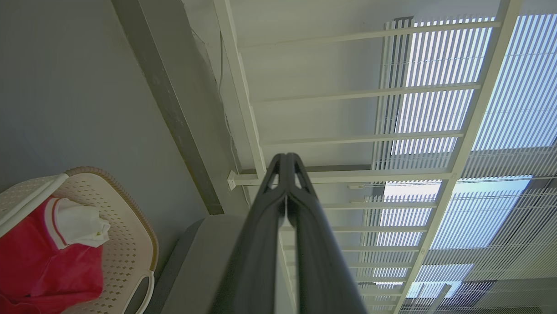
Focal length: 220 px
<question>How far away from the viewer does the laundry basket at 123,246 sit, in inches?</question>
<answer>Approx. 18.7 in.</answer>
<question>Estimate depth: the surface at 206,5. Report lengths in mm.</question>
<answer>Approx. 752 mm.</answer>
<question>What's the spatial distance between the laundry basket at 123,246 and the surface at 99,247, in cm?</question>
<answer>Approx. 5.5 cm.</answer>
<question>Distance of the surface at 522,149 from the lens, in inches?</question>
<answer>Approx. 41.2 in.</answer>
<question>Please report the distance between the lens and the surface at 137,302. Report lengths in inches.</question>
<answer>Approx. 22.6 in.</answer>
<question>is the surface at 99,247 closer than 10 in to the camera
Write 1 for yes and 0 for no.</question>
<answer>0</answer>
